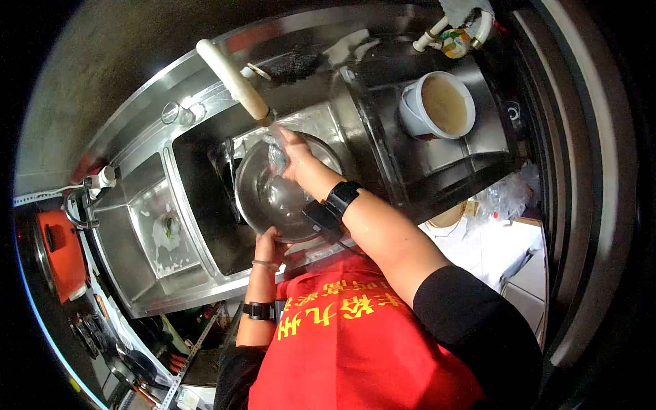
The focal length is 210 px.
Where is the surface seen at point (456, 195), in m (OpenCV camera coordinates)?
(0.385, -0.010, 0.577)

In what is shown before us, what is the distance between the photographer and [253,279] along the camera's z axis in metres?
0.382

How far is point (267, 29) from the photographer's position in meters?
0.329

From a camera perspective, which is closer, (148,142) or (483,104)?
(148,142)

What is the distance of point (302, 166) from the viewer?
350mm

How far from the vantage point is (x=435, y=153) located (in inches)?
31.60

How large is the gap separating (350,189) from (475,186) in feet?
1.645

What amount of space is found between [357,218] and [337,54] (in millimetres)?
443

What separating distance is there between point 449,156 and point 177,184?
3.338 ft

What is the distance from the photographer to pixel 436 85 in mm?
609

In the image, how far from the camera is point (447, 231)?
1.052m

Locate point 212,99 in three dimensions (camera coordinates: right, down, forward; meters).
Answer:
(-0.316, -0.260, 0.434)

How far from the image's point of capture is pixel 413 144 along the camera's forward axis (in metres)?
0.805

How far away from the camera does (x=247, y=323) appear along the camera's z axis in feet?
1.113

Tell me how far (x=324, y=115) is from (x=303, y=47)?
32.4 cm

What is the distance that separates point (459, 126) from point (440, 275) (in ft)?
2.024

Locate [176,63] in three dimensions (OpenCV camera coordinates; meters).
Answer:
(-0.336, -0.291, 0.280)

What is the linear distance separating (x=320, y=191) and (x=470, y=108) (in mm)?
656

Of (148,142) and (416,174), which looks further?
(416,174)

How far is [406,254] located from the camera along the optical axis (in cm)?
26.7
